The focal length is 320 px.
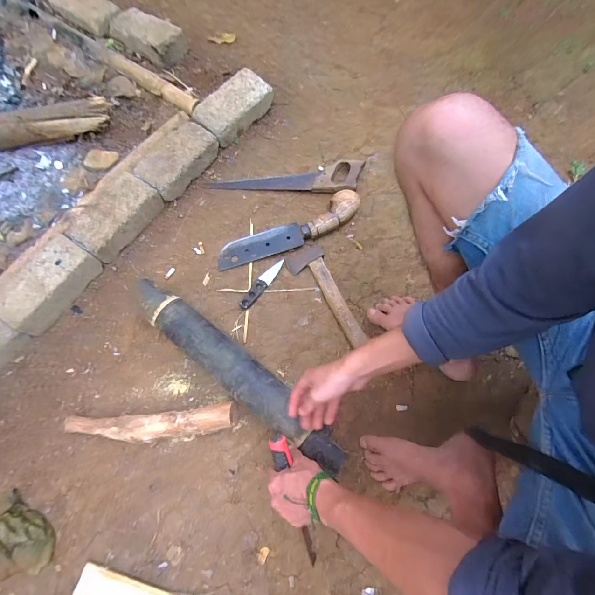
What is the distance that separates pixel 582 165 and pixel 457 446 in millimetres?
811

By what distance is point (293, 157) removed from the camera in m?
0.866

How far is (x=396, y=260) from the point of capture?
75.5cm

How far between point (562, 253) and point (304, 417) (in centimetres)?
41.1

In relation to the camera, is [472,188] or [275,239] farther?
[275,239]

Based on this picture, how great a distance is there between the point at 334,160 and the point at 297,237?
26.4cm

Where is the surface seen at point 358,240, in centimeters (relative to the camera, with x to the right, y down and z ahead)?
(15.1, -14.1, 78.0)

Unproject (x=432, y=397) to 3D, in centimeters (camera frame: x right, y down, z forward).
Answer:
(27.6, 20.4, 64.5)

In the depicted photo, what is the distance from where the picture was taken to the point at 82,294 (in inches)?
29.25

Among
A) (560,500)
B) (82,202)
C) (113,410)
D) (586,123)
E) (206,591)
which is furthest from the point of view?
(586,123)

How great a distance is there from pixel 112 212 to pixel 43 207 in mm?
187

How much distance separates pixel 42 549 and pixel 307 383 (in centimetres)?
58.8

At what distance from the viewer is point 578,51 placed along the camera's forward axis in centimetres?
97.4

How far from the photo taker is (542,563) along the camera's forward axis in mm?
237

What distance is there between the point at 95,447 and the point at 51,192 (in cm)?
61.5

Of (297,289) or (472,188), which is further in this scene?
(297,289)

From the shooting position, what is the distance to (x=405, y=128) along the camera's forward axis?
39.3 centimetres

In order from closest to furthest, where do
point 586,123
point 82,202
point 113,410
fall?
point 113,410 → point 82,202 → point 586,123

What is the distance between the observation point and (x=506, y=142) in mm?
354

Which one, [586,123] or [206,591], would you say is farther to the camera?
[586,123]

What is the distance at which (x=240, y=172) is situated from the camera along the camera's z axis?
0.846 metres

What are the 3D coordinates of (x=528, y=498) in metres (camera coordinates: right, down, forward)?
(0.267, 0.232, 0.365)

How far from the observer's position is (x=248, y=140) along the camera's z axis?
0.872 metres
